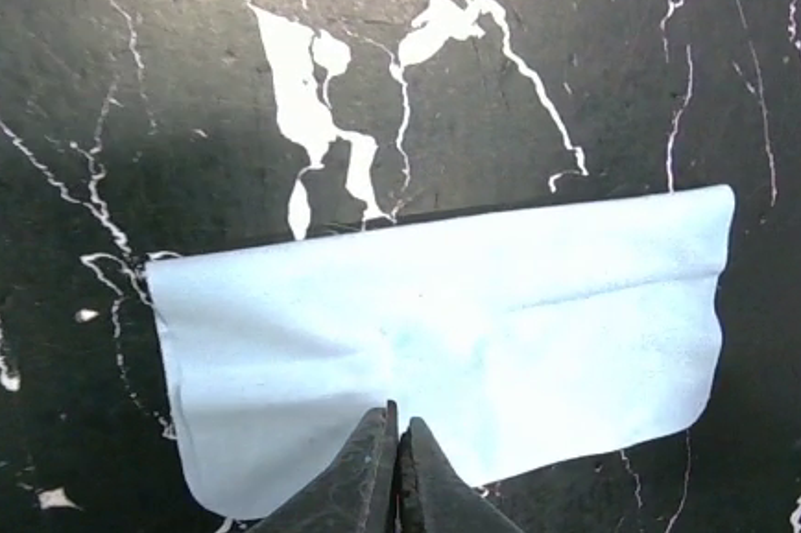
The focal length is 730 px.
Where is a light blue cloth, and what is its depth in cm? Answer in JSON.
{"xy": [549, 334], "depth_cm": 17.8}
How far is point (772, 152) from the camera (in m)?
0.181
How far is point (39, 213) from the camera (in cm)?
14.2
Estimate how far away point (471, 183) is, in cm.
16.3
